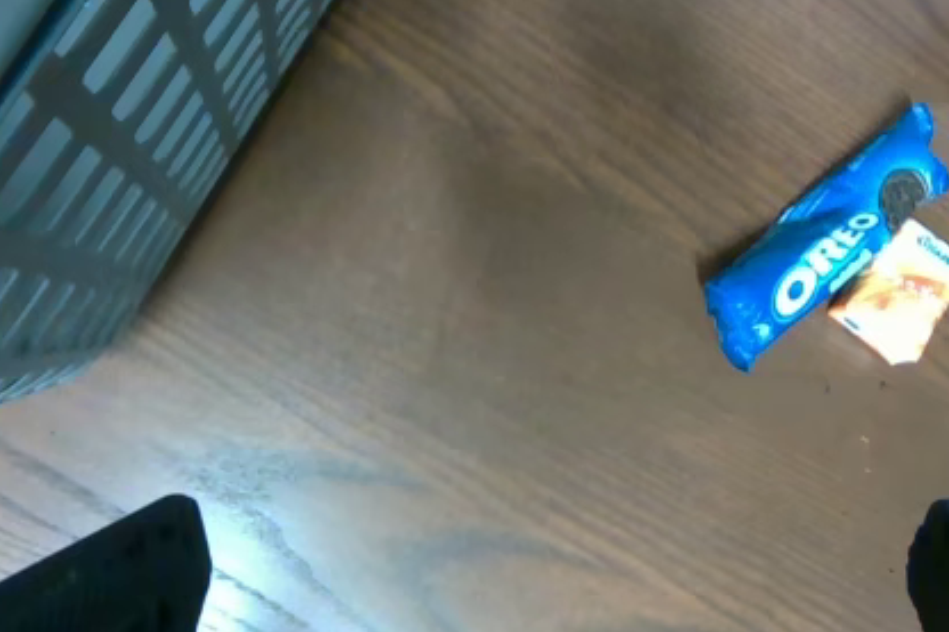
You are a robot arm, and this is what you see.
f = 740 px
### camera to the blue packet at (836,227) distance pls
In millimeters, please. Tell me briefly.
From the lens, the blue packet at (836,227) is about 414 mm away.

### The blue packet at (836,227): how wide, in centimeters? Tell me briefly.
Width-wise, the blue packet at (836,227) comes in at 5.6 cm.

